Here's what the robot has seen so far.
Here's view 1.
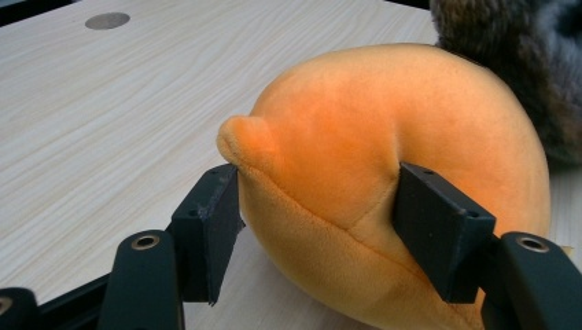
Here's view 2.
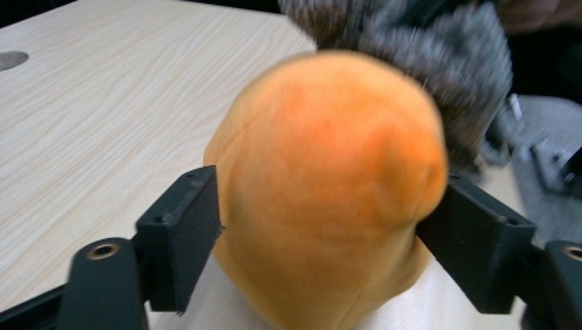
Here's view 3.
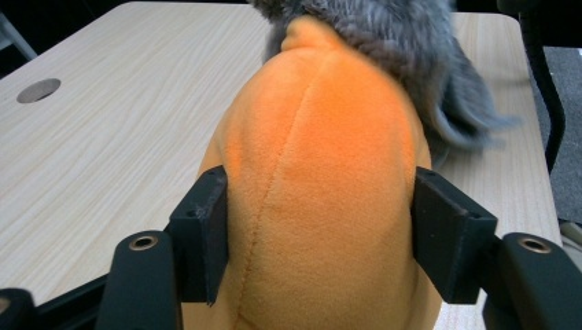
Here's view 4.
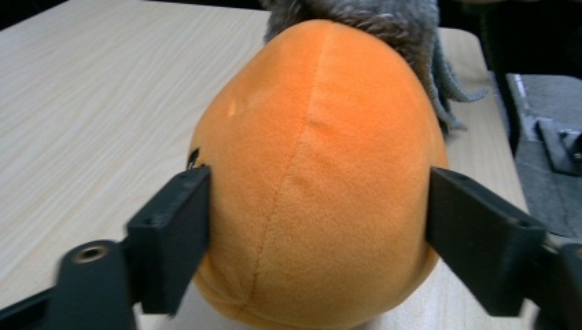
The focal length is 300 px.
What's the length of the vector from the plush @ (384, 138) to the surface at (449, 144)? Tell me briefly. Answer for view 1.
About 21 millimeters, straight-line.
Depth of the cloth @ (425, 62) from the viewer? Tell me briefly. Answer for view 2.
About 116 millimeters.
